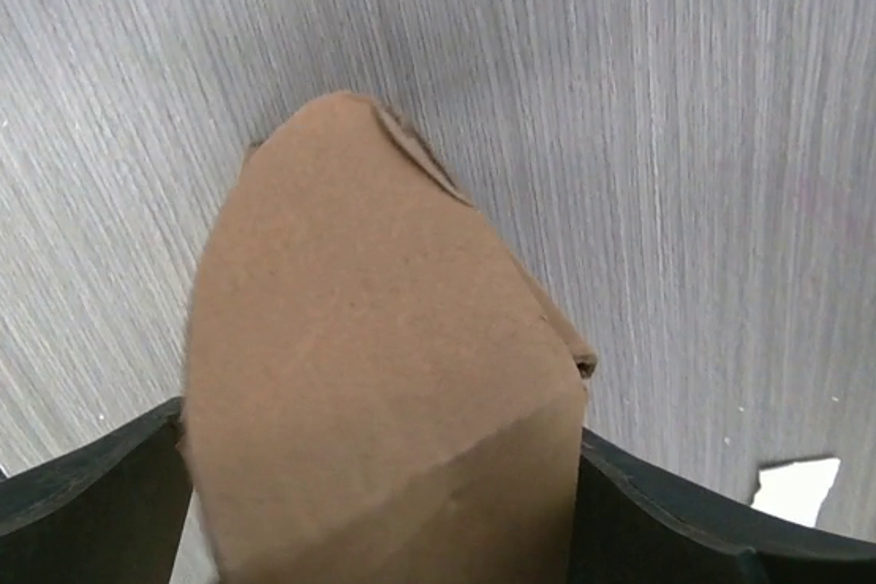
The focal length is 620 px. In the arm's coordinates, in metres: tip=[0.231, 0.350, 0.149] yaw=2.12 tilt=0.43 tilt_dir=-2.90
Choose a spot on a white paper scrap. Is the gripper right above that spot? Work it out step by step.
White paper scrap: pixel (792, 491)
Spot straight below the gripper: (360, 414)
Error right in the image ~ 0.282 m
Error up in the image ~ -0.164 m
Image right, in the arm's axes = (cos(yaw), sin(yaw)) = (cos(2.12), sin(2.12)) = (-0.522, 0.853)
Image up, in the arm's axes = (-sin(yaw), cos(yaw)) = (-0.853, -0.522)
Move = error right * image right + error up * image up = 0.282 * (-0.522, 0.853) + (-0.164) * (-0.853, -0.522) = (-0.007, 0.326) m
Goal = tip + move = (0.231, 0.350) + (-0.007, 0.326) = (0.224, 0.676) m
Length of the move = sqrt((-0.007)**2 + 0.326**2) = 0.326 m
Lined up (within 0.02 m)? 0.326 >= 0.02, so no
